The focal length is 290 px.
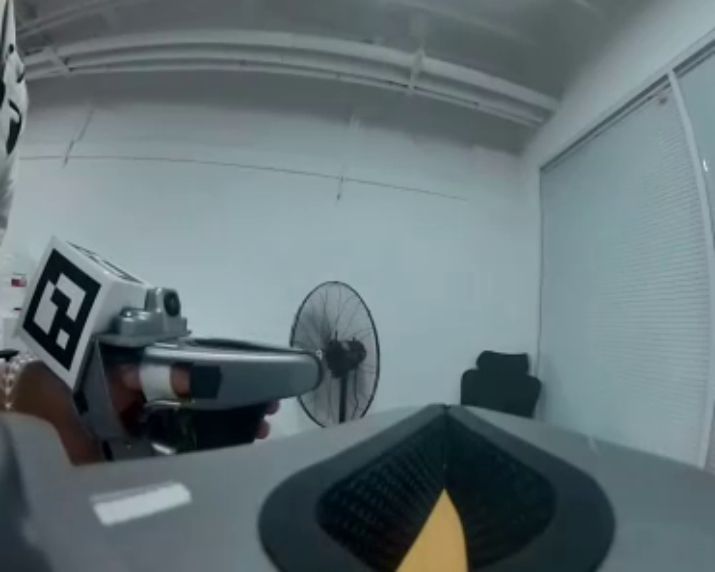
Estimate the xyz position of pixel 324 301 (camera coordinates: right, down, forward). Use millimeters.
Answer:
(-201, 94, 1829)

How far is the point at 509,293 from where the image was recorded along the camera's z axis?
1.880 m

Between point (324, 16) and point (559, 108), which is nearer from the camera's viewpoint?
point (559, 108)

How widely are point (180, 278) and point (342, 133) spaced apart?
151.5 cm

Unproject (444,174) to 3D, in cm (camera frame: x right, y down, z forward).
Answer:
(61.0, -83.0, 198.2)

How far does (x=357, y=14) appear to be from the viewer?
166.8 centimetres

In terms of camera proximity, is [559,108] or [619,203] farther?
[559,108]

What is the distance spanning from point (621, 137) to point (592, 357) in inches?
44.93

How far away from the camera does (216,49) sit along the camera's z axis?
1.627m

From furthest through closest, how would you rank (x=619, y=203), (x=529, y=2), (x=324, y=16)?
(x=324, y=16), (x=529, y=2), (x=619, y=203)

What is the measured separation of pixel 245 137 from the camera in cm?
206.1

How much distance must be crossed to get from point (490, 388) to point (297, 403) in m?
1.234

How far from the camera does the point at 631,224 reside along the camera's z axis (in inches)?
35.31

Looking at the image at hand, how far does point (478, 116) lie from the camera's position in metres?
2.021

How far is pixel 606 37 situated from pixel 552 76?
0.588 meters

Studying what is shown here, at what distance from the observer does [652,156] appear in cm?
75.2

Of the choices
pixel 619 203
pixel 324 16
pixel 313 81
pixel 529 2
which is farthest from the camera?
pixel 313 81

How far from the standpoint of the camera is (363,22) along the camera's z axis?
1.718m

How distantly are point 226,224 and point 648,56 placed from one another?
8.660 ft

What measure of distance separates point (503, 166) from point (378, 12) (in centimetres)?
151.7

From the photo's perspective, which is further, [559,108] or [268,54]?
[268,54]

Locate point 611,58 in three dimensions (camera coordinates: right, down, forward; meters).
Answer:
(1.275, -1.254, 0.895)

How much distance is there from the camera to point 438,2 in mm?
1438
